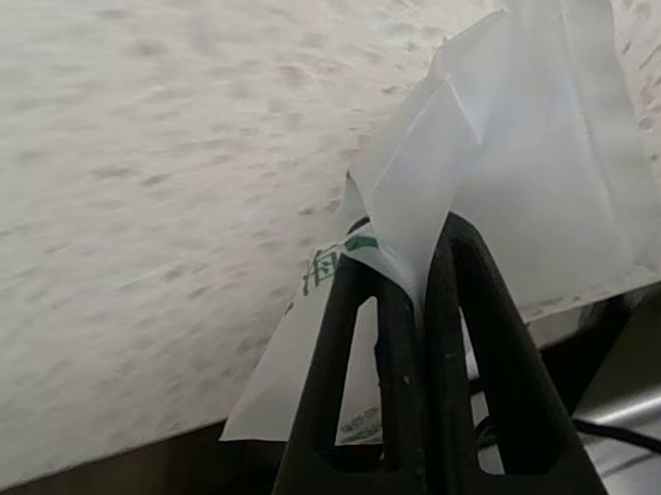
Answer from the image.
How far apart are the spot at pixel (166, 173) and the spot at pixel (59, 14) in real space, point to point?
It comes to 0.036 metres.

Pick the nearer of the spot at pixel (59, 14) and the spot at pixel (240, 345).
Pretty sure it's the spot at pixel (59, 14).

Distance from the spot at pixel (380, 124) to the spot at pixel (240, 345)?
Roughly 0.066 metres in a straight line.

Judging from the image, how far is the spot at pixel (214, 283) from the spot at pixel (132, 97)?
Somewhere around 0.047 metres.

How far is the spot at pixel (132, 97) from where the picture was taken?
Close to 0.152 metres.

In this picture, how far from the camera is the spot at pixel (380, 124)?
The spot at pixel (380, 124) sits about 0.159 metres away.

